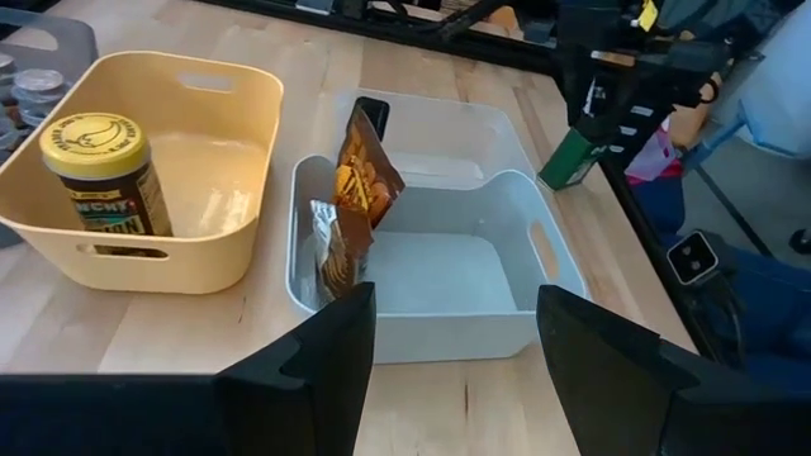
Q: To bring the brown packet at column 359, row 190 horizontally closer to the yellow-lidded jar at column 108, row 177, is moving it leftward in the image the wrong way?
A: No
Q: Would tapping the box at column 573, row 155 from the right move it closer to the middle of the image?
A: Yes
Q: Taking rightward in the camera view as positive, is the sideways position of the yellow-lidded jar at column 108, row 177 minus that of the gripper negative or positive?
A: Negative
